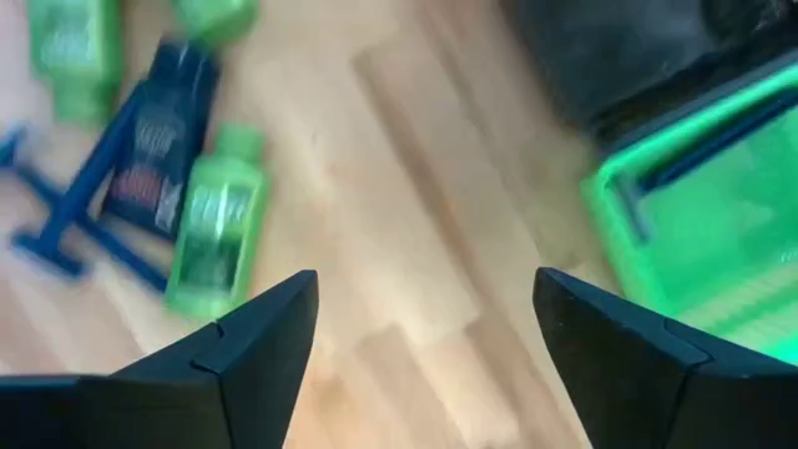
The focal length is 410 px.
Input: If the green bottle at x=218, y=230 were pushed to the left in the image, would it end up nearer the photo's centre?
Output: No.
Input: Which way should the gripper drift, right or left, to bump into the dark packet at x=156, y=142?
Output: Left.
